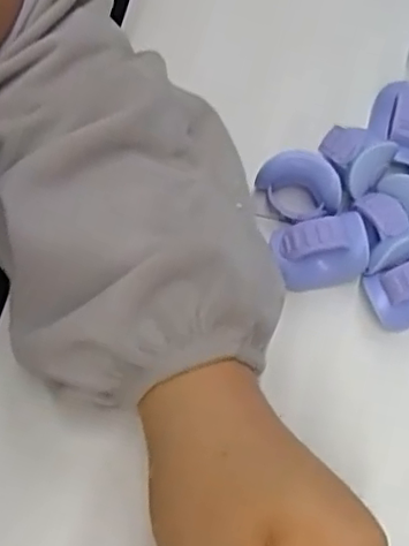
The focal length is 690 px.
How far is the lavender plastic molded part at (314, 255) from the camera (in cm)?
30.4
